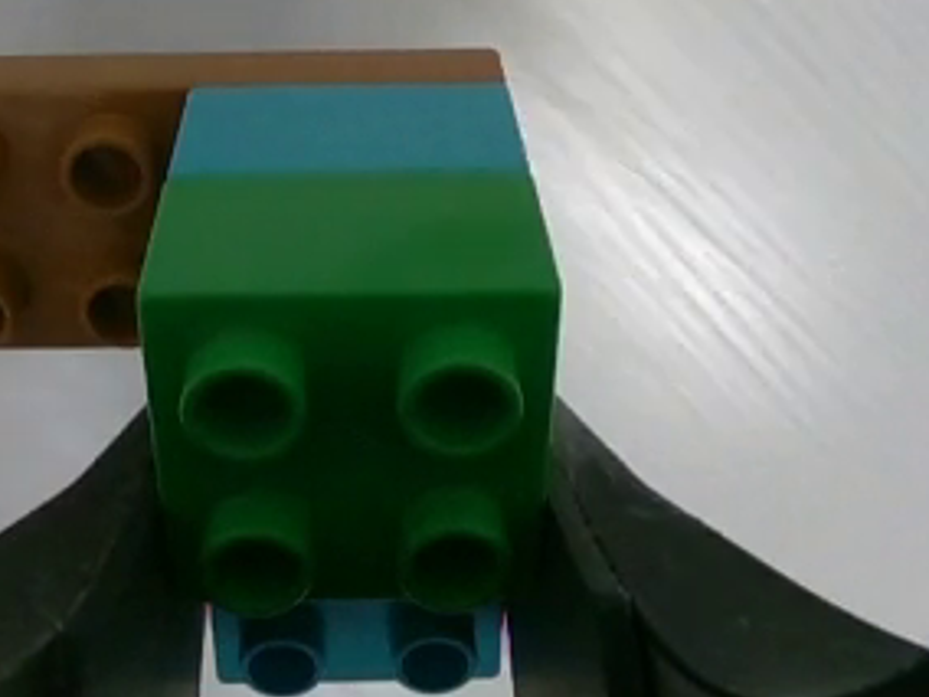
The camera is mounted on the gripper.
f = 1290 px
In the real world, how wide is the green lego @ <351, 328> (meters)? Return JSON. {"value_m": 0.032}
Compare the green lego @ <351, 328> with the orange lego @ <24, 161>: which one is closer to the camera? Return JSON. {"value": "green lego"}
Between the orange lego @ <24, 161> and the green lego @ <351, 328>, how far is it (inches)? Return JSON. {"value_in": 1.9}
